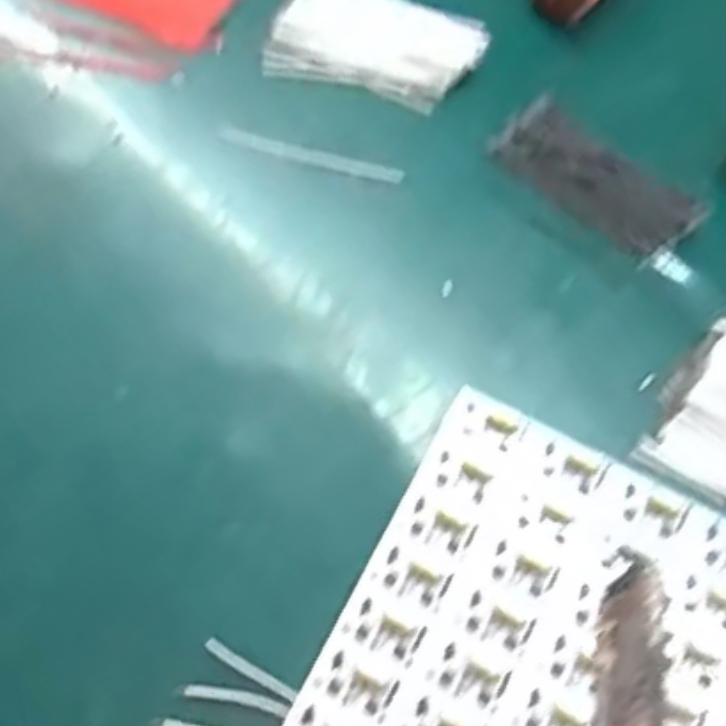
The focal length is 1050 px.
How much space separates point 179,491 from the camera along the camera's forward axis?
1.331ft

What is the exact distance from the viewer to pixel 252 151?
456 mm

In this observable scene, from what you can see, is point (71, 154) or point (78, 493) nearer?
point (78, 493)

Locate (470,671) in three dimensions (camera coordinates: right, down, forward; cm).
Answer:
(4.0, 11.5, 38.3)

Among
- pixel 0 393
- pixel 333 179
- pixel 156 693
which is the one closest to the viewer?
pixel 156 693

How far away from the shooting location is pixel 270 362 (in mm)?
424

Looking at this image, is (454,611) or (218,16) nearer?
(454,611)

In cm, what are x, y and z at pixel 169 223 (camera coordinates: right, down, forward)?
(-8.1, -5.8, 43.8)

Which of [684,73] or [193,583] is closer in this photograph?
[193,583]

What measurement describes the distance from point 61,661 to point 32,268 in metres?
0.159

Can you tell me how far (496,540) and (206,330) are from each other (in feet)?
0.470

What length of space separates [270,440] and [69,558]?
90 millimetres

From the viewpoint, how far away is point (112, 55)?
46.9cm

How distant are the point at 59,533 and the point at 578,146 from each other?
272mm

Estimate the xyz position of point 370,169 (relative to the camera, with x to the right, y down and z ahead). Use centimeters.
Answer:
(0.3, -8.4, 46.0)

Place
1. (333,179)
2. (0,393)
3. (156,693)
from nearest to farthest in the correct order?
(156,693) < (0,393) < (333,179)

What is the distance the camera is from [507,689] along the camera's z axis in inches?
15.05

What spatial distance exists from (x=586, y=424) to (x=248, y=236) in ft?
0.523

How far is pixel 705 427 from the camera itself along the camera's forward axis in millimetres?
420

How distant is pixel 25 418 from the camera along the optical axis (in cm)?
41.3

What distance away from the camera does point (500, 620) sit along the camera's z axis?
391 millimetres

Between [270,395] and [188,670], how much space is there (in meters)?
0.112

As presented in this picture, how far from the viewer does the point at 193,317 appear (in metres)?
0.426
